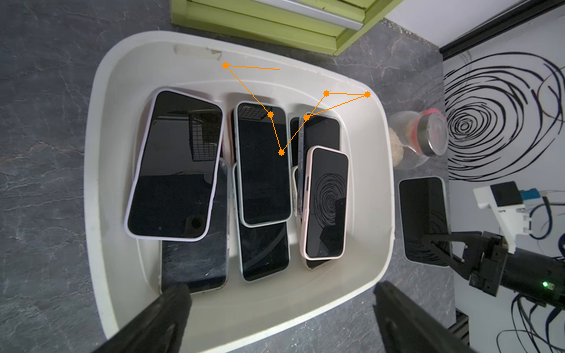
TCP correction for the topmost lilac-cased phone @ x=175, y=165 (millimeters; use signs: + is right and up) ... (-111, 5)
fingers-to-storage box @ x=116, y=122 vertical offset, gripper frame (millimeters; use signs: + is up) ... 52
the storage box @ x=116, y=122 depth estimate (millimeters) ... 170
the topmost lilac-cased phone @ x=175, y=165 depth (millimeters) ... 210
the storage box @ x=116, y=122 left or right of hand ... left
